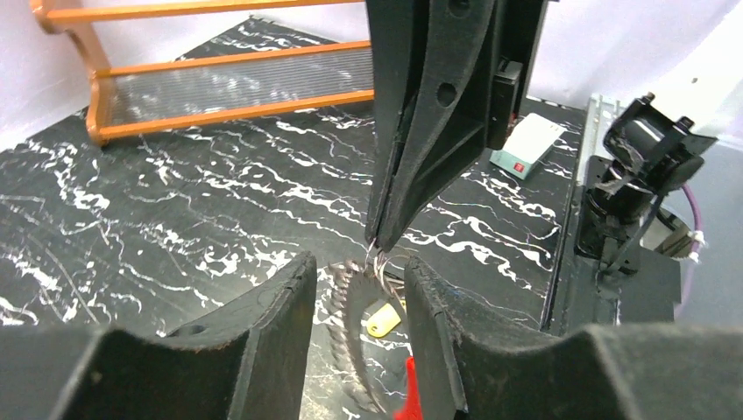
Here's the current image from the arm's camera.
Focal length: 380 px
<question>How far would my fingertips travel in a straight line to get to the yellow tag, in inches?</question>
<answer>Approximately 9.5 inches</answer>
